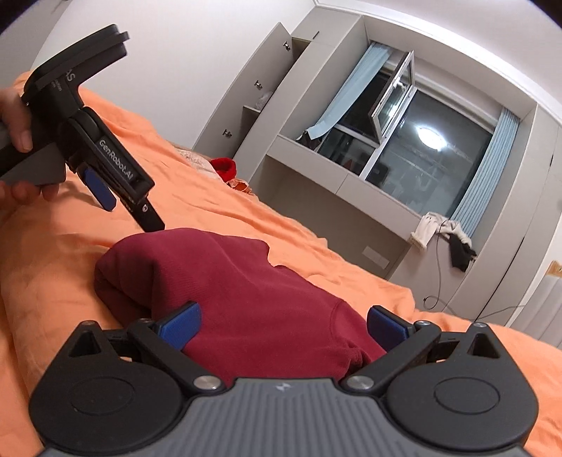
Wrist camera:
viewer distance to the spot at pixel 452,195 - 2.38 m
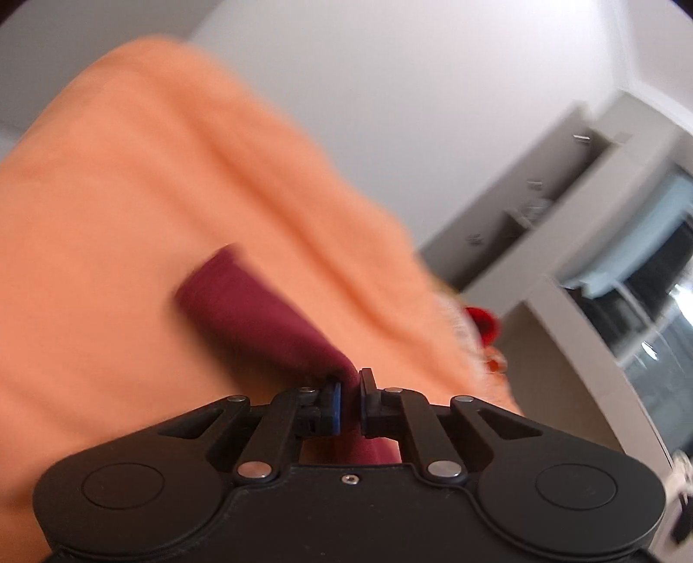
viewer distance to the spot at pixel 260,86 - 1.03 m
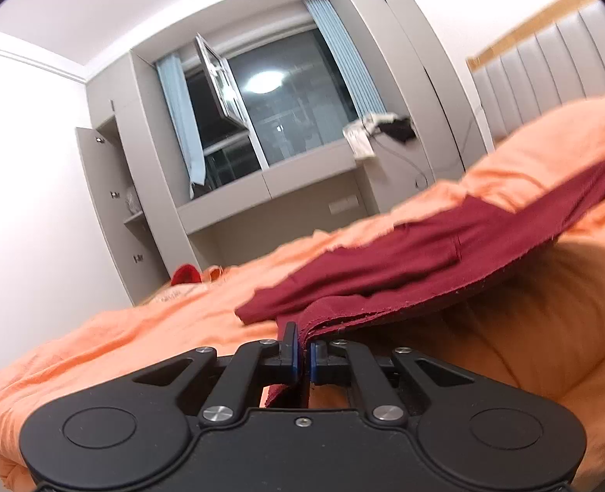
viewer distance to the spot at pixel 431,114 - 1.91 m
